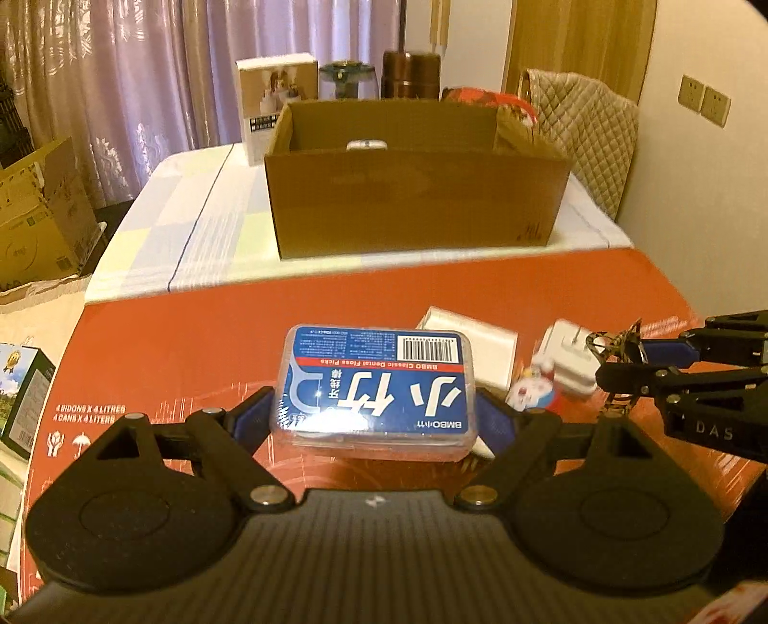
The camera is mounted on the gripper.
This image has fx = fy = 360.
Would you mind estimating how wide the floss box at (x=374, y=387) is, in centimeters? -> 5.5 cm
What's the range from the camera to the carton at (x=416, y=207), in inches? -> 14.2 in
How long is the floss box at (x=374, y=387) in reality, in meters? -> 0.080 m
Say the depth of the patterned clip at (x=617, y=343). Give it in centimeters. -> 17.9 cm
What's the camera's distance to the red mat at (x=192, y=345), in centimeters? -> 30.2 cm
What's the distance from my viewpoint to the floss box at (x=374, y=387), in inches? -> 5.5 in
